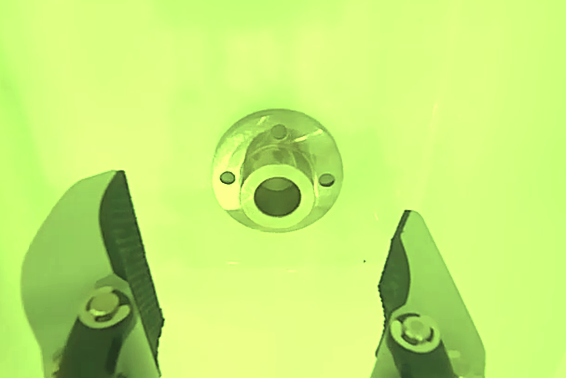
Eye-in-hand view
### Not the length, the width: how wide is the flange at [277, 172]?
roughly 5.5 centimetres

